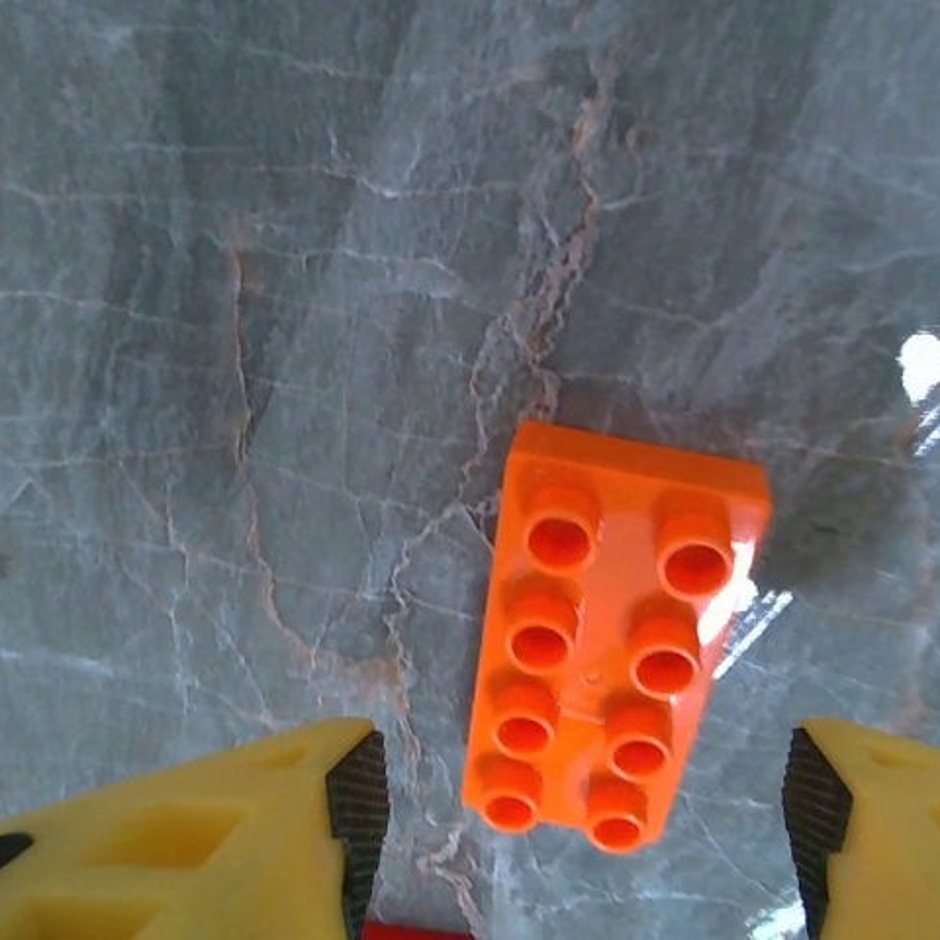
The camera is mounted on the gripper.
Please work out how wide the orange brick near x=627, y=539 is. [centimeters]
Around 3.0 cm
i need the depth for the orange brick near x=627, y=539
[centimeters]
Around 9.2 cm
